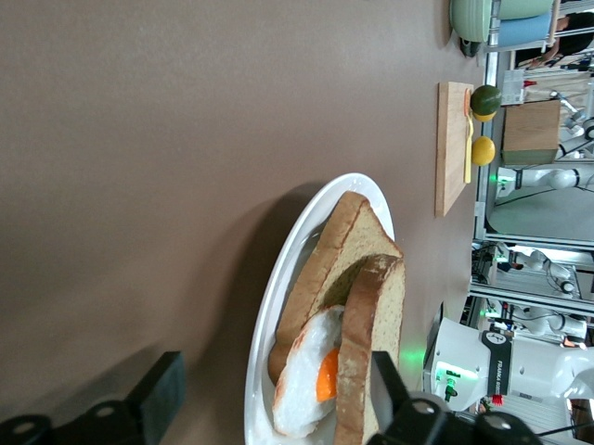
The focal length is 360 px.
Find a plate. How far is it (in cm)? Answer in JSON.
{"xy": [263, 336], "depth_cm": 17.0}
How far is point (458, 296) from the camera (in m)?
1.113
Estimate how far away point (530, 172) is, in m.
2.219
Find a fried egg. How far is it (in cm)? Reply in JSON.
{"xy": [306, 387], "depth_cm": 21.5}
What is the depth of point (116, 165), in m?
0.134
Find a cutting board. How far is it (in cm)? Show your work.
Position in the image: (452, 124)
Edge pixels: (452, 205), (456, 83)
Apparent size = sqrt((456 - 452)**2 + (205 - 83)**2) = 122 px
Actual size ~ 24.1 cm
Distance = focal length * actual size / apparent size = 360 * 24.1 / 122 = 71.1 cm
